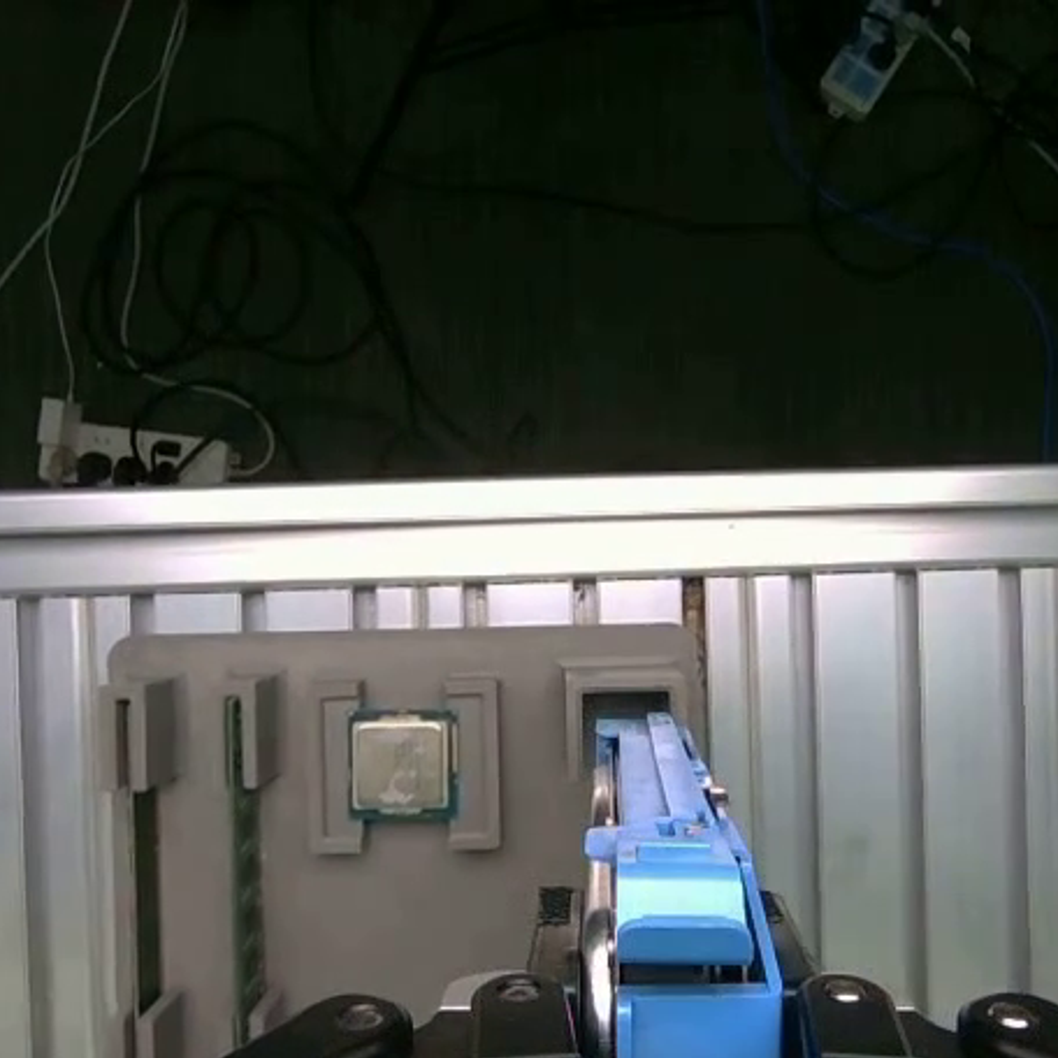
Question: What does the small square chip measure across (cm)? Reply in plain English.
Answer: Just about 3.4 cm.

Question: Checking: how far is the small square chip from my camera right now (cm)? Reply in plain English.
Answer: Its depth is about 30.9 cm.

